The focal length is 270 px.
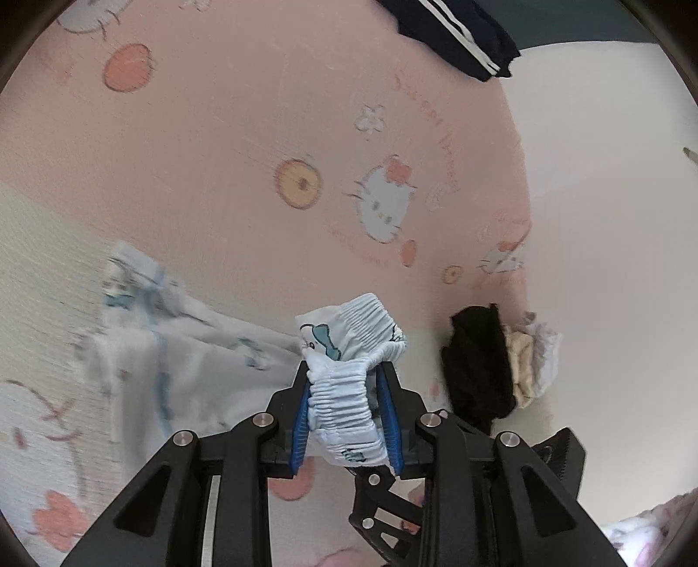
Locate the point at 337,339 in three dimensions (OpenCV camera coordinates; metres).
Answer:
(-0.004, 0.021, 0.132)

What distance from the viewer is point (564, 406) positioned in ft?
2.018

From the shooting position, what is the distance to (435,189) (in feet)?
1.676

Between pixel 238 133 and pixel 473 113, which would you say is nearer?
pixel 238 133

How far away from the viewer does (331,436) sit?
9.9 cm

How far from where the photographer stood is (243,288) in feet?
0.809

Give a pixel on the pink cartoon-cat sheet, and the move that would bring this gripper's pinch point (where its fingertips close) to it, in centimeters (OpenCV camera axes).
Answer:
(227, 144), offset (-13.0, -20.2, 11.2)

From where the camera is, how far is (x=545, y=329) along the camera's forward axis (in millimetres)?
523

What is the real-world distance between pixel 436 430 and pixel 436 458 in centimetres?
1.1

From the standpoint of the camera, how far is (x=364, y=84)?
0.287 m

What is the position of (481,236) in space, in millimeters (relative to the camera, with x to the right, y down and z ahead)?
(386, -170, 688)

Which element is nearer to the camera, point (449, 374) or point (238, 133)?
point (238, 133)

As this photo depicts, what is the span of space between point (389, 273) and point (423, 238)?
157mm

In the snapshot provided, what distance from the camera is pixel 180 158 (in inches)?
8.15

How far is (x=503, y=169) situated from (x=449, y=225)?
0.209 meters

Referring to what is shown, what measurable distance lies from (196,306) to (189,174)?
141mm

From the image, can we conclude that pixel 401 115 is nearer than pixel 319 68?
No

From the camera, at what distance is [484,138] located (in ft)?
1.447
